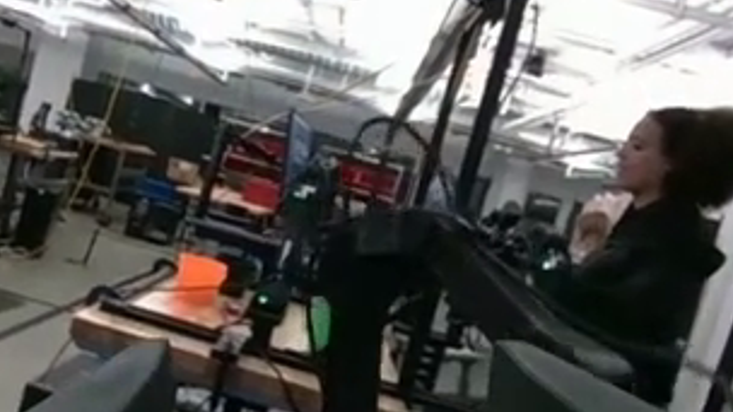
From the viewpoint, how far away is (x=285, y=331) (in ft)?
6.349

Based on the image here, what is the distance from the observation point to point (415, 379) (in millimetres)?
1906

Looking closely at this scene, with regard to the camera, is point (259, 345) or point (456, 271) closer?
point (456, 271)

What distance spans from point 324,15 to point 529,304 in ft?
18.145

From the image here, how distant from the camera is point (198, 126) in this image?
597.3 cm

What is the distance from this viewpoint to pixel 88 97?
5867 mm

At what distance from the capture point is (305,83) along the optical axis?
6010mm

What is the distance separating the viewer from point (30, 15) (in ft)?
18.609

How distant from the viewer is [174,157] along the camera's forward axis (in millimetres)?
5962

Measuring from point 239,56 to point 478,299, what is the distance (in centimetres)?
554.5

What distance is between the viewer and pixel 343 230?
0.725 metres

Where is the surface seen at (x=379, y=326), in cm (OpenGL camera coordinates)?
(1.0, -10.9, -70.8)

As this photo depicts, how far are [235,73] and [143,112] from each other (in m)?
0.768

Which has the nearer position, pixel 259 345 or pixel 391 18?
pixel 259 345

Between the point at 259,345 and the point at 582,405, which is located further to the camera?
the point at 259,345

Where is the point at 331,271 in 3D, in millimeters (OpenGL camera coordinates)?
(-34, -60, -718)

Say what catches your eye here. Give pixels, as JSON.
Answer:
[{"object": "person", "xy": [652, 239]}]

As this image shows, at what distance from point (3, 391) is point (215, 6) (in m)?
3.462
